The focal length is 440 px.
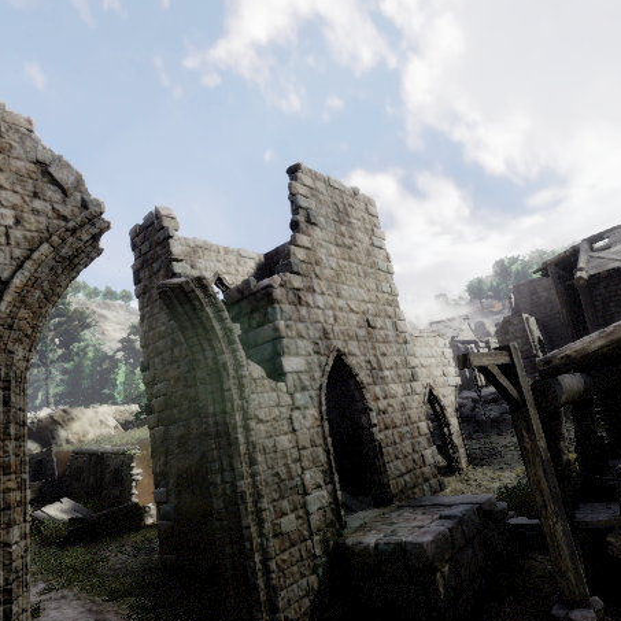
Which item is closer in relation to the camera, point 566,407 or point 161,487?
point 161,487

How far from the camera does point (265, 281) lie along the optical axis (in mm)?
10582

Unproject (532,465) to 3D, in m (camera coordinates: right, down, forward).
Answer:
(3.20, 2.23, 6.17)

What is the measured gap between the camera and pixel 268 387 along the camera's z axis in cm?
929

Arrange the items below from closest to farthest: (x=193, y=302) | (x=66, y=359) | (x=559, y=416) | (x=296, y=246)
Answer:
(x=559, y=416) < (x=193, y=302) < (x=296, y=246) < (x=66, y=359)

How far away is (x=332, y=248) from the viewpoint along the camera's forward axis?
1271 centimetres

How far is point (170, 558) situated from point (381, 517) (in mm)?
5961

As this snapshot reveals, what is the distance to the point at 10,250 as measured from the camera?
6464 millimetres

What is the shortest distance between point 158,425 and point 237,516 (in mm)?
5958

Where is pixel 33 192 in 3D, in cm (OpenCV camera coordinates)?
(-426, -181, 696)

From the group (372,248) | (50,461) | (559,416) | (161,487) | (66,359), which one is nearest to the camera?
(559,416)

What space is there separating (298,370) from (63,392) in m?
55.5

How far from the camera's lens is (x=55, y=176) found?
7229 mm

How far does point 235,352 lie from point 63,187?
403 cm

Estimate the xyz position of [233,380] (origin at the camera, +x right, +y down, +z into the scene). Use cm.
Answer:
(-146, 135, 850)

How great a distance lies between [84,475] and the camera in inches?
912

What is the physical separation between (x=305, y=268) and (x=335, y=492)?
18.0 ft

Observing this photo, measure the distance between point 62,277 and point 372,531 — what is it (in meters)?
7.68

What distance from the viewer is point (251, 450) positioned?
8.22 meters

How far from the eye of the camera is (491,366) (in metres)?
6.04

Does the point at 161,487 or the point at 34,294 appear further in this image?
the point at 161,487

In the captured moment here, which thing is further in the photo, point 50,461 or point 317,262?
point 50,461

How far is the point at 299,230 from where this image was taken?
11.9 m
